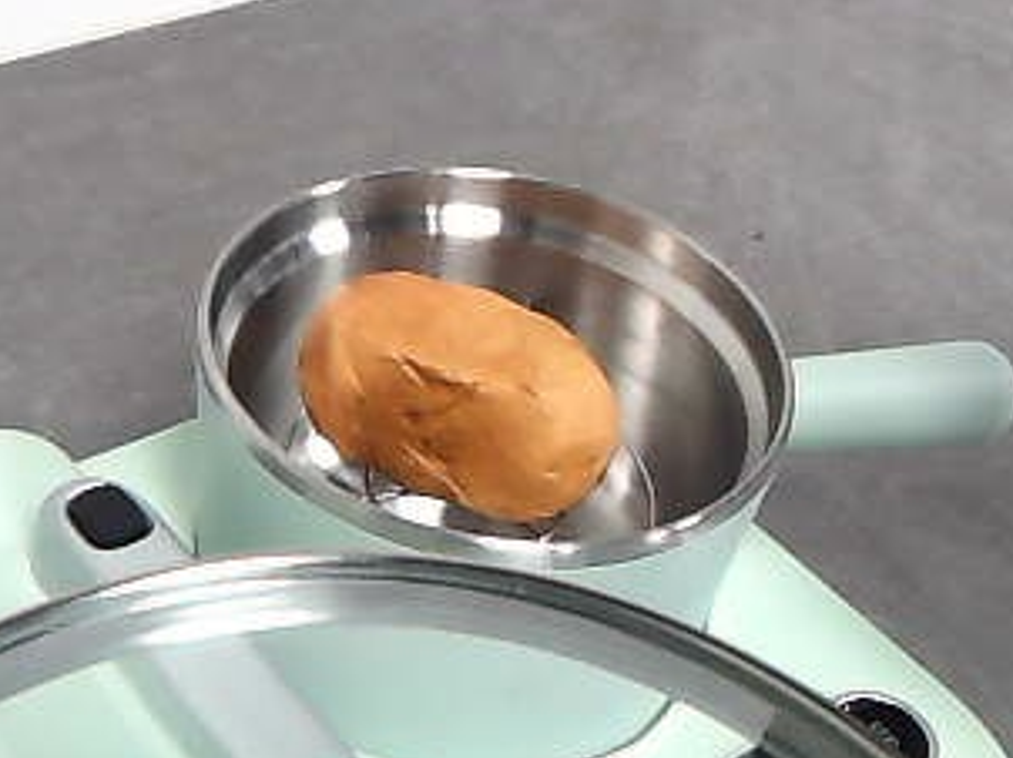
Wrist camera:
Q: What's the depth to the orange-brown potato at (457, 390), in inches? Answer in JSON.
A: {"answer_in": 15.5}
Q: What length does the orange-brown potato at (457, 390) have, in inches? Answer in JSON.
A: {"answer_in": 3.6}
